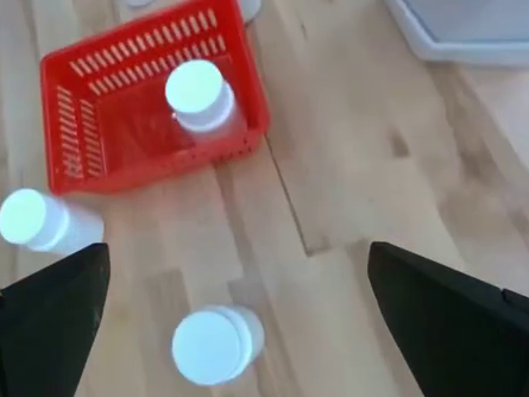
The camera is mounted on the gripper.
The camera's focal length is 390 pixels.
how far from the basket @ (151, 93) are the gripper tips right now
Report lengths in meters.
0.245

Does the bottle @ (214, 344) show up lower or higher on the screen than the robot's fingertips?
lower

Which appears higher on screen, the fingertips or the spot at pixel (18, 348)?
the fingertips

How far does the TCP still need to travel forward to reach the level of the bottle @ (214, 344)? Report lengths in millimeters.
61

